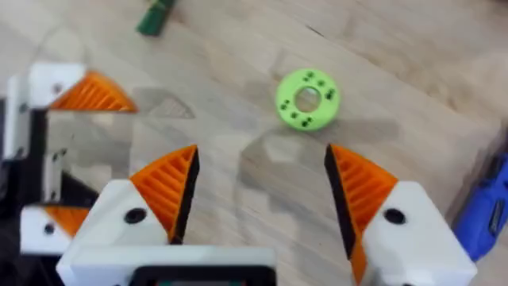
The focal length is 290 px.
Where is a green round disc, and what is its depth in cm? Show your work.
Location: (311, 79)
Edges: (276, 94), (339, 105)
Span in pixels = √((339 − 276)² + (105 − 94)²) = 64 px
Physical span ≈ 8.8 cm
Depth = focal length × physical span ÷ span in pixels = 290 × 8.8 ÷ 64 = 39.9 cm
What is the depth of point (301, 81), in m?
0.41
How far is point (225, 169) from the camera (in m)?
0.44
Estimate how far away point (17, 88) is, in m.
0.26
